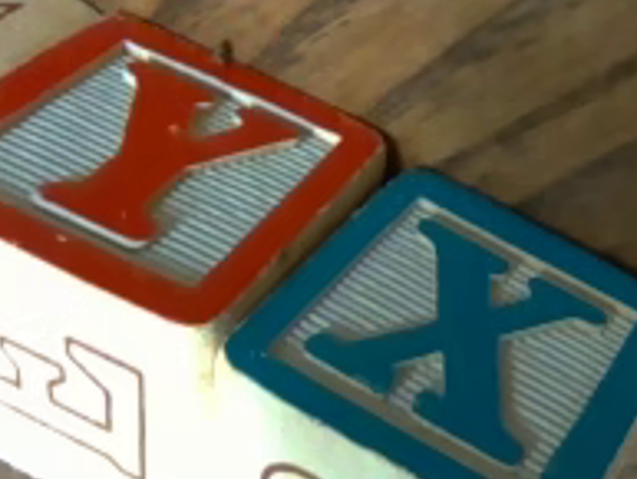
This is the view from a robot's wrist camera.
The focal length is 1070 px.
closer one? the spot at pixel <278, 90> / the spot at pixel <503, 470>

The spot at pixel <503, 470>.

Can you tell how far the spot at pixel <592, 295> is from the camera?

9.1cm.

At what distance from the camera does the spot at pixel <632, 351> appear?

8.7cm.

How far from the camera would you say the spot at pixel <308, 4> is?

9.7cm.

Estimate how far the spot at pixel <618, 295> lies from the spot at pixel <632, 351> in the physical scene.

0.6cm.

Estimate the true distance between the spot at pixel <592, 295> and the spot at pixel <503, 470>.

2.1cm.

